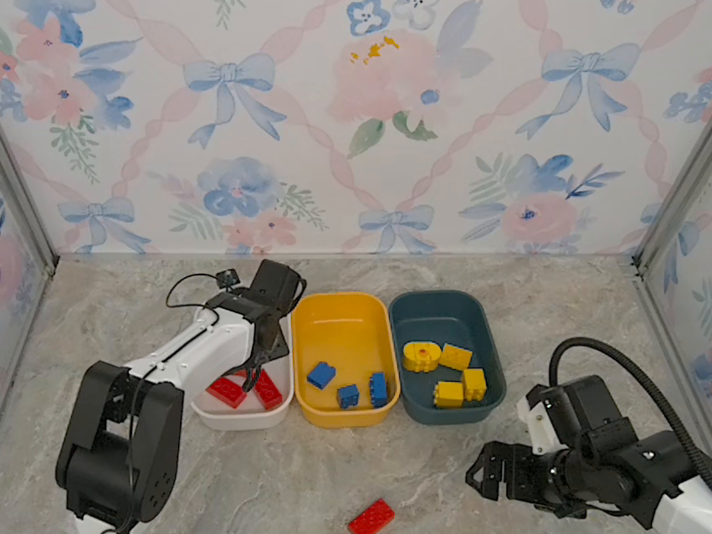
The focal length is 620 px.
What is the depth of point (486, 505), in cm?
91.6
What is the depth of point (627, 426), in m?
0.629
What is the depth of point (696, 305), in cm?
111.9
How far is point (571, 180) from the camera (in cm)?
113.3
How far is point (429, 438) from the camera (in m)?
0.990
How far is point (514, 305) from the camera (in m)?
1.162
